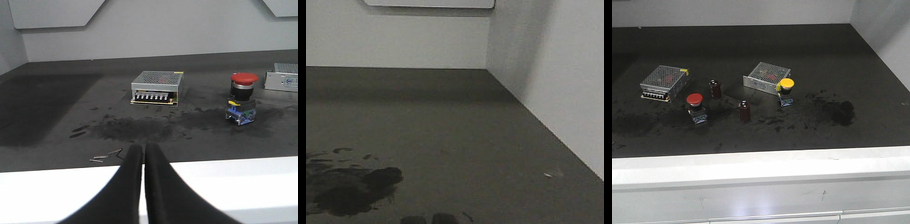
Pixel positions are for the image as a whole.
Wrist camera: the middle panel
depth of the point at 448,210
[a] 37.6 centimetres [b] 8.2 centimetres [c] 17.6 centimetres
[a]
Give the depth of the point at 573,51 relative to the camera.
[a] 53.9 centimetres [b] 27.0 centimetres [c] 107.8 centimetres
[a]
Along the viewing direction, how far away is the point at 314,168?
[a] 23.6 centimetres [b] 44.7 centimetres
[b]
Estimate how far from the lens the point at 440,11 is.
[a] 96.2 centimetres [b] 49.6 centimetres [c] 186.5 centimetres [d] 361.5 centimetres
[a]
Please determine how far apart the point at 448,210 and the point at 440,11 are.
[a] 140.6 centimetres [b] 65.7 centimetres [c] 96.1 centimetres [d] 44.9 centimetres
[b]
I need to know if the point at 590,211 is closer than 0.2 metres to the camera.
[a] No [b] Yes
[a]
